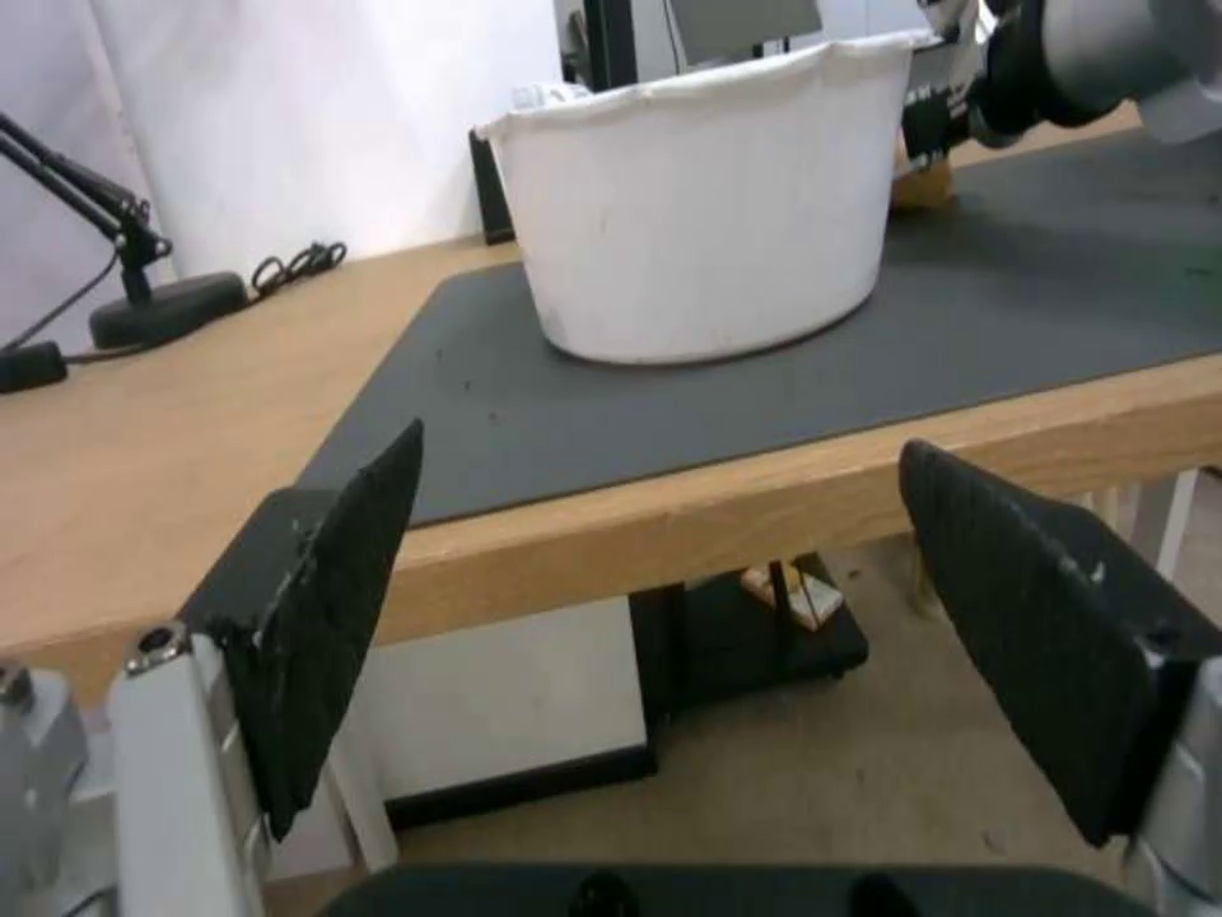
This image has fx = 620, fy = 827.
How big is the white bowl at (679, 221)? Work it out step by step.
Actual size ≈ 18.2 cm
Edge pixels: (523, 256), (891, 174)
Size in the image = √((891 - 523)² + (256 - 174)²) = 377 px
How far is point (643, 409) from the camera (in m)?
0.277
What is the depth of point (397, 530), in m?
0.120
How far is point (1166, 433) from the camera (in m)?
0.219
